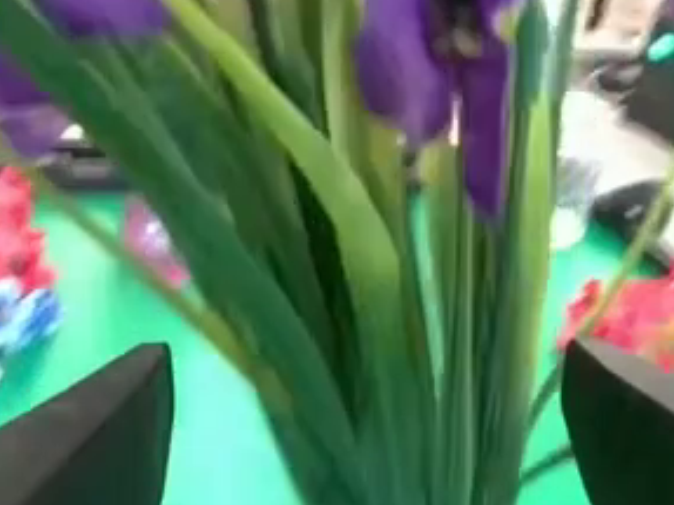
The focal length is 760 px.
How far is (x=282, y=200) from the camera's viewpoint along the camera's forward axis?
8.5cm

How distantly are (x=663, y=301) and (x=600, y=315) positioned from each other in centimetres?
3.8

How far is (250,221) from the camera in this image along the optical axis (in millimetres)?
86

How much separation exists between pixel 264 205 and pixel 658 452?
1.99 inches

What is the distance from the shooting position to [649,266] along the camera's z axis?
23.34 inches

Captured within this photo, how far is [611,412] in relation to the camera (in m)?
0.094

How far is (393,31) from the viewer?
0.071 metres

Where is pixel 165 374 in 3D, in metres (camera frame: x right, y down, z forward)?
(-0.022, 0.016, 0.096)

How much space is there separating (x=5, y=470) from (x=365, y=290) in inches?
1.71

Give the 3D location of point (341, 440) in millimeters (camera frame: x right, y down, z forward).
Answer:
(0, 25, 101)

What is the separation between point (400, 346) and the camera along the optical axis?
0.097 m

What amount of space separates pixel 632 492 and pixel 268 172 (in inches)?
2.19

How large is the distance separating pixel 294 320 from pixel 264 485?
28.7 cm

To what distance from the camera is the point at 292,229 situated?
0.285ft

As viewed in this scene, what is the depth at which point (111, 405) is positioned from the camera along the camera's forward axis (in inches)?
3.14

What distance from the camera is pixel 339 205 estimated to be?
0.083 metres

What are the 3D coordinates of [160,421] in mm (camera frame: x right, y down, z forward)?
(-22, 21, 94)
